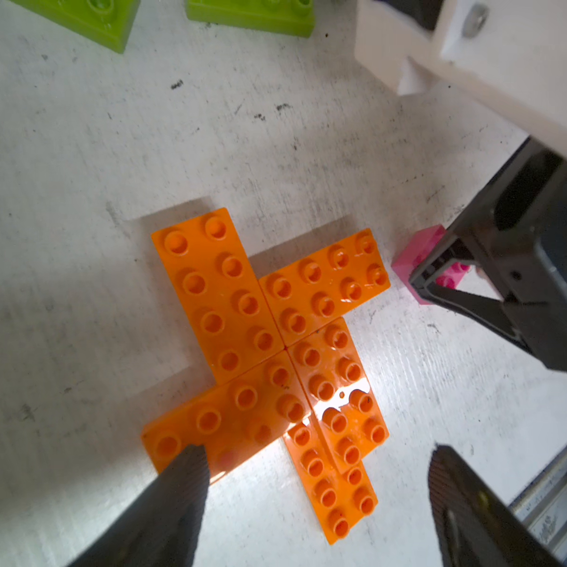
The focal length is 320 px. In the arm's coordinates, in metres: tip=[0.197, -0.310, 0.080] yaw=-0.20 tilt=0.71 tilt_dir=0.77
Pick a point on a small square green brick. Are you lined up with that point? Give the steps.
Small square green brick: pixel (287, 22)
Spot straight below the gripper: (273, 418)
Error right in the picture ≈ 0.008 m
Error up in the picture ≈ 0.178 m
Picture right, in the arm's axes = (cos(yaw), sin(yaw)) = (cos(-0.20), sin(-0.20)) = (0.980, -0.199)
Picture up, in the arm's axes = (-sin(yaw), cos(yaw)) = (0.199, 0.980)
Move = error right × picture right + error up × picture up = 0.008 × (0.980, -0.199) + 0.178 × (0.199, 0.980) = (0.043, 0.173) m
New position = tip + move = (0.197, -0.310) + (0.043, 0.173) = (0.240, -0.137) m
Distance to move = √(0.043² + 0.173²) = 0.178 m
Lined up (within 0.02 m)? 0.178 ≥ 0.02, so no
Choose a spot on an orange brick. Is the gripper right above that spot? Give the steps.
Orange brick: pixel (319, 288)
Spot straight below the gripper: (273, 418)
Error right in the picture ≈ 0.021 m
Error up in the picture ≈ 0.053 m
Picture right, in the arm's axes = (cos(yaw), sin(yaw)) = (cos(-0.20), sin(-0.20)) = (0.980, -0.199)
Picture up, in the arm's axes = (-sin(yaw), cos(yaw)) = (0.199, 0.980)
Move = error right × picture right + error up × picture up = 0.021 × (0.980, -0.199) + 0.053 × (0.199, 0.980) = (0.031, 0.048) m
New position = tip + move = (0.197, -0.310) + (0.031, 0.048) = (0.228, -0.262) m
Distance to move = √(0.031² + 0.048²) = 0.057 m
Lined up (within 0.02 m)? 0.057 ≥ 0.02, so no
